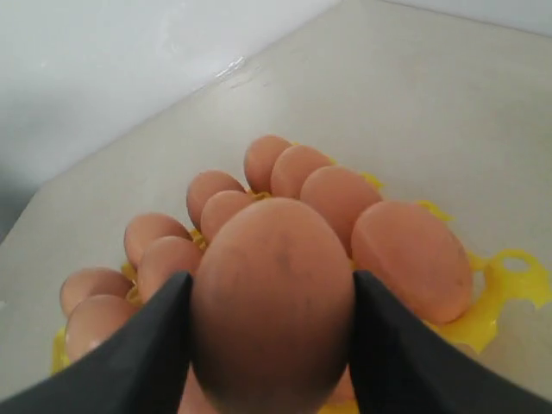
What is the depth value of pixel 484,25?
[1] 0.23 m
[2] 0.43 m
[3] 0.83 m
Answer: [2]
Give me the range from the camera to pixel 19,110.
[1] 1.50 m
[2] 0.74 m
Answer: [2]
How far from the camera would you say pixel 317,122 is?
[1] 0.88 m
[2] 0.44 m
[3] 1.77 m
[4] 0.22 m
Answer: [2]
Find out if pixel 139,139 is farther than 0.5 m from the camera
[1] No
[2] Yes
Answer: [2]
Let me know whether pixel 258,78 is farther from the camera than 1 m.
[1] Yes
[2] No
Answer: [2]
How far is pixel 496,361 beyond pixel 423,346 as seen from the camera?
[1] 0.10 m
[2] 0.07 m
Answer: [1]
